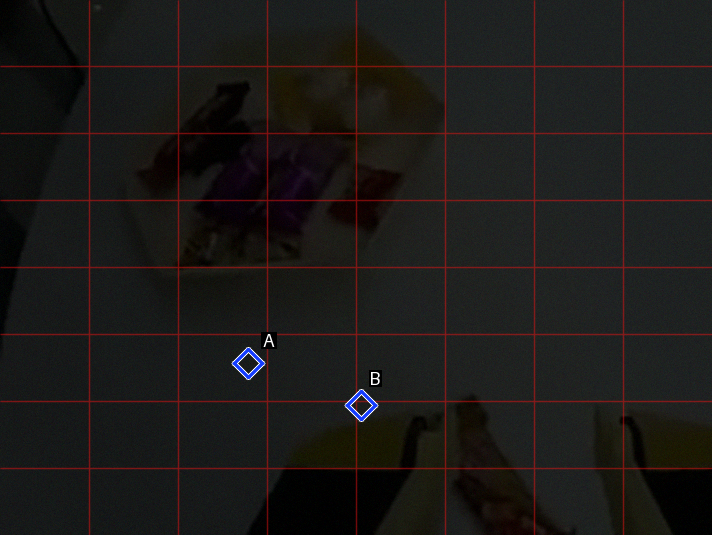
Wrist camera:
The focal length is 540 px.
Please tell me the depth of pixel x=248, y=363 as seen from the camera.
0.290 m

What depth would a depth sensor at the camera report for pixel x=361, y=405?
0.270 m

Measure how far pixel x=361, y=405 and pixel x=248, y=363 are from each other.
0.065 m

